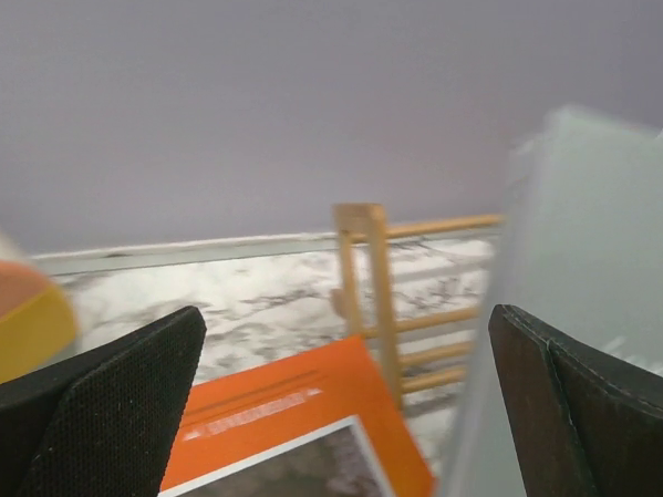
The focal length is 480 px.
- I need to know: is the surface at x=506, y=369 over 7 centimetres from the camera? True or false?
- true
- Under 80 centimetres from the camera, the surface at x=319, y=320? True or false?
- true
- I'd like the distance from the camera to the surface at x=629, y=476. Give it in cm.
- Around 6.9 centimetres.
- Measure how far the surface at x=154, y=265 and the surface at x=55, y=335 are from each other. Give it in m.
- Roughly 0.214 metres in a straight line.
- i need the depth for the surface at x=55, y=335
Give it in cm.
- 46.3 centimetres, roughly.
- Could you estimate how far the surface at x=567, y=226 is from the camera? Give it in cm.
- I'd estimate 18.2 centimetres.
